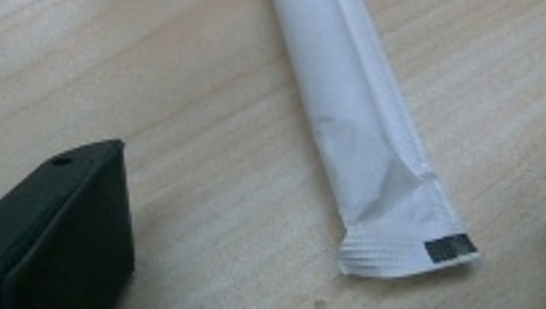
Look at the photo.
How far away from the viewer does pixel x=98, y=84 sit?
12.1 cm
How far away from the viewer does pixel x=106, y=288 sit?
8.3 cm
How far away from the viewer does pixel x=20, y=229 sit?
6.6 cm
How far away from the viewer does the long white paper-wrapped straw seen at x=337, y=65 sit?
11.2 cm
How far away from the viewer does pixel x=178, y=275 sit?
10.2 cm
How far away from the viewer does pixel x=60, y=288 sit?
7.1 cm
